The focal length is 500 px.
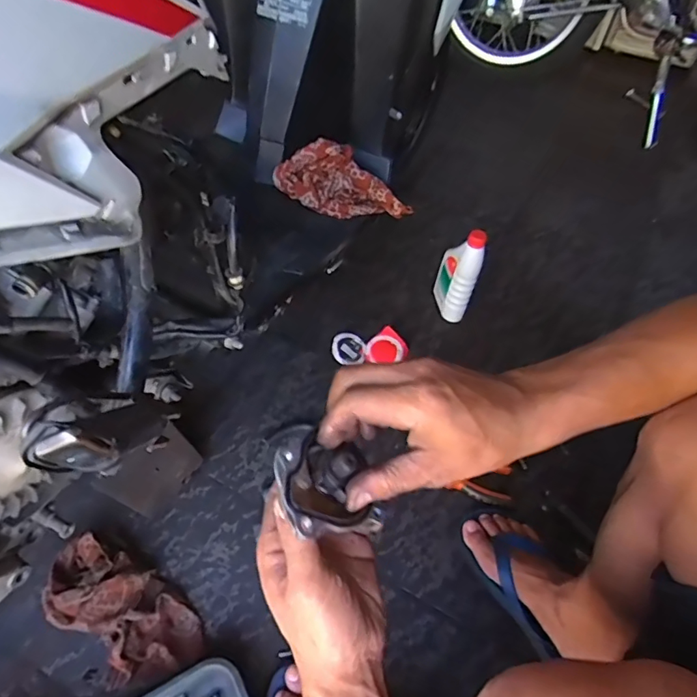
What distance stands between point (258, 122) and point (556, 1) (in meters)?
1.156

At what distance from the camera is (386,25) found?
2.241 feet

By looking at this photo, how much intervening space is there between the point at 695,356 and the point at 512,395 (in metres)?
0.123

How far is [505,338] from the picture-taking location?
996mm

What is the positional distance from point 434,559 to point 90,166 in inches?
25.70

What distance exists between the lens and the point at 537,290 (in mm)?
1051

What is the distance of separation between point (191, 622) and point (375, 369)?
0.512 metres

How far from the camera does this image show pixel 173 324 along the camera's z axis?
53.1 cm

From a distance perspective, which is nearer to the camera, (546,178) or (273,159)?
(273,159)

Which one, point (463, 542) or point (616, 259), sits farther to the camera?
point (616, 259)

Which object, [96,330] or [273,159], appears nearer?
[96,330]

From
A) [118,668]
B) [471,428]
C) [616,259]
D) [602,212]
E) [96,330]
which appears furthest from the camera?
[602,212]

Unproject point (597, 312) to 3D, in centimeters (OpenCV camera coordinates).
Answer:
(49.9, -7.1, 99.5)

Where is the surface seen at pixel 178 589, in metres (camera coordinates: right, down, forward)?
(-0.225, 0.319, 0.659)

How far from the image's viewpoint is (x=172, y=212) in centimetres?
41.0

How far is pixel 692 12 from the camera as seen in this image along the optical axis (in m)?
1.254

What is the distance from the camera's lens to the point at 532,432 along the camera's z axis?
31.9cm

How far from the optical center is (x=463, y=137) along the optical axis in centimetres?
139.7

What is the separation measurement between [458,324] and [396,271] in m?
0.168

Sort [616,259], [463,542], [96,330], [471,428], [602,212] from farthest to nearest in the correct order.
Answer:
1. [602,212]
2. [616,259]
3. [463,542]
4. [96,330]
5. [471,428]

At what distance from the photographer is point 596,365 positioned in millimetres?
334

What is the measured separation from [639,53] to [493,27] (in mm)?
595

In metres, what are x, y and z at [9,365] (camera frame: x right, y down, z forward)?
(-0.265, 0.013, 0.388)
